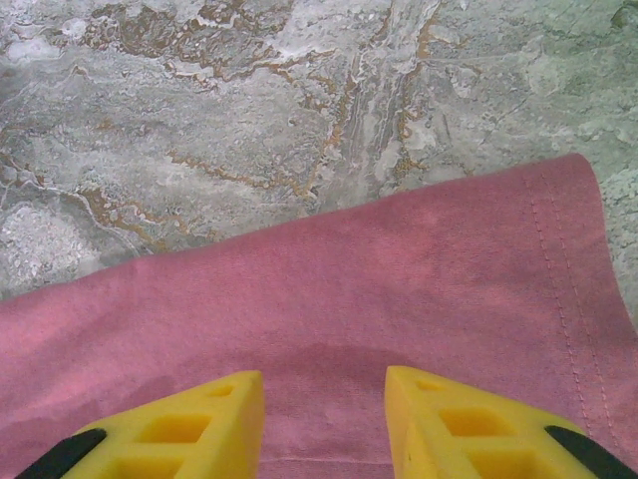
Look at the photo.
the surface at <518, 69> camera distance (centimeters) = 15
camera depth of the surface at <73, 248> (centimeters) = 20
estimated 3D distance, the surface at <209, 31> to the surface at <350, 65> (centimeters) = 8
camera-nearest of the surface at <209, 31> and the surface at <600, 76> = surface at <600, 76>
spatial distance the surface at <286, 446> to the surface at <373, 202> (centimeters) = 10
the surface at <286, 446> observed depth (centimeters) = 15
